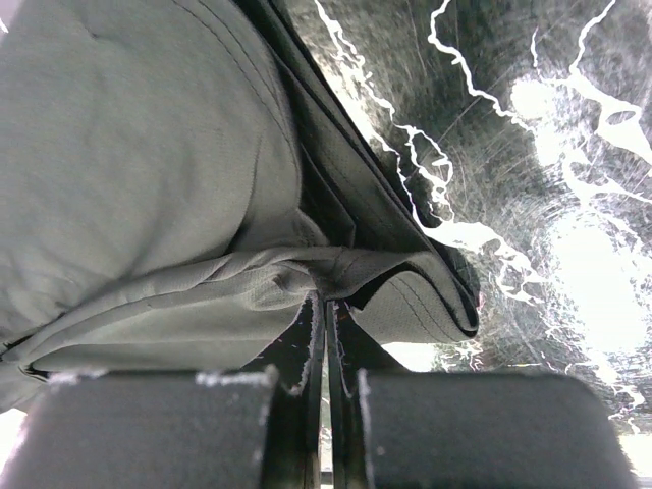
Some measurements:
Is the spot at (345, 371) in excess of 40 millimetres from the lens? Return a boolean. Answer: True
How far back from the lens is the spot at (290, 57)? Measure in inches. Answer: Looks like 5.0 inches.
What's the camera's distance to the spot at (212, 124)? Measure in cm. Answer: It's 15.0 centimetres away.
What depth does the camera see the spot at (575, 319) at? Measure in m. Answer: I'd estimate 0.176 metres.
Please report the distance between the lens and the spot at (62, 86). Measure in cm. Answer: The camera is 15.4 centimetres from the spot at (62, 86).
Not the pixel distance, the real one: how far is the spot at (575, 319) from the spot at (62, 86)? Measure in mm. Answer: About 235 millimetres apart.
